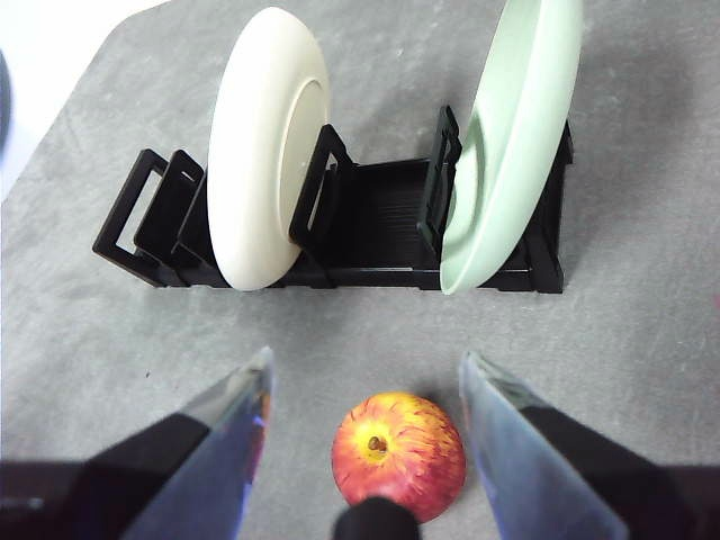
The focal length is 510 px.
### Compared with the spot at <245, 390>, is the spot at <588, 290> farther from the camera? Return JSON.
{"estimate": true}

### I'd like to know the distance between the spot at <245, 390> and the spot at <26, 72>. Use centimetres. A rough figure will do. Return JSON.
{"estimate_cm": 98}

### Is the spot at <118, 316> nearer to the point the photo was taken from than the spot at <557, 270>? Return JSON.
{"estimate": false}

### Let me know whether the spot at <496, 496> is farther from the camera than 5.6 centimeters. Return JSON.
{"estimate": true}

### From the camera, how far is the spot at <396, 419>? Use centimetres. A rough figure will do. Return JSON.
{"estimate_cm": 28}

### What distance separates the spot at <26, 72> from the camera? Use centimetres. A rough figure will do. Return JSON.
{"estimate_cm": 84}

